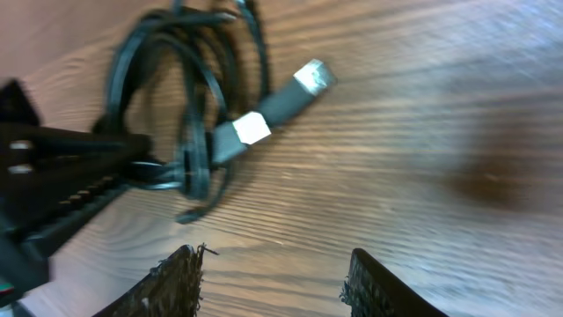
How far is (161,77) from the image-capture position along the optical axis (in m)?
0.209

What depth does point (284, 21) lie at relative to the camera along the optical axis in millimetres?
145

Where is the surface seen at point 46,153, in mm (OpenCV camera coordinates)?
(-133, -2, 161)

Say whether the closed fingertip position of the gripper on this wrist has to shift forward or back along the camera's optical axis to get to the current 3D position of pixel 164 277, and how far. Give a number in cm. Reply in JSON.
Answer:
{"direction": "back", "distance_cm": 2.6}

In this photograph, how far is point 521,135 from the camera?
3.93 inches

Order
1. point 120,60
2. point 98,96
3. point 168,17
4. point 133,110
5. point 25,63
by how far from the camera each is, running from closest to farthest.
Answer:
point 168,17, point 120,60, point 133,110, point 98,96, point 25,63

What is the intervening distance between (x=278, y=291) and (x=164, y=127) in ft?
0.470

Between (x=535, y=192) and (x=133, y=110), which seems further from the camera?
(x=133, y=110)

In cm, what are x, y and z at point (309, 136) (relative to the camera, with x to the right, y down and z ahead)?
(1.6, -1.1, 14.8)

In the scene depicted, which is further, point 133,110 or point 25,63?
point 25,63

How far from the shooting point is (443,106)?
4.39 inches

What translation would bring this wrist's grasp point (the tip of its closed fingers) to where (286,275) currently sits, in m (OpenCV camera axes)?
(0.005, 0.036, 0.077)

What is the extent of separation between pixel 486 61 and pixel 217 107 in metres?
0.137

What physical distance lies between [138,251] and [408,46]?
28.0 cm

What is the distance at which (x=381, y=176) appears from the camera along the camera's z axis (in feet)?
0.426

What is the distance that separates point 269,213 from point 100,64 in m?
0.213

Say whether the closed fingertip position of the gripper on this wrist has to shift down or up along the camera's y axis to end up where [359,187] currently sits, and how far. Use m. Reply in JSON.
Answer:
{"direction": "up", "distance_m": 0.020}

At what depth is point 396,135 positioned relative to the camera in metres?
0.123

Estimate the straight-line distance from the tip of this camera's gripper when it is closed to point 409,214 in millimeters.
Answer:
66

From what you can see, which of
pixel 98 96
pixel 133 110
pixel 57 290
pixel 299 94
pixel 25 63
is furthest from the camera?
pixel 57 290

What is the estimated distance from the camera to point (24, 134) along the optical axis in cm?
15.2

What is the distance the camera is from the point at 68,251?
39.0 cm

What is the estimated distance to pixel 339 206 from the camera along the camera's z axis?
0.474ft

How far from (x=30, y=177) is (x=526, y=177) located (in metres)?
0.206

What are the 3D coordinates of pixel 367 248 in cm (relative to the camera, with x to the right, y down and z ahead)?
(4.3, 4.5, 13.9)

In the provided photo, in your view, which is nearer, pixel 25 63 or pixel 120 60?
pixel 120 60

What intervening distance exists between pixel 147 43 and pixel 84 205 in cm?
10.6
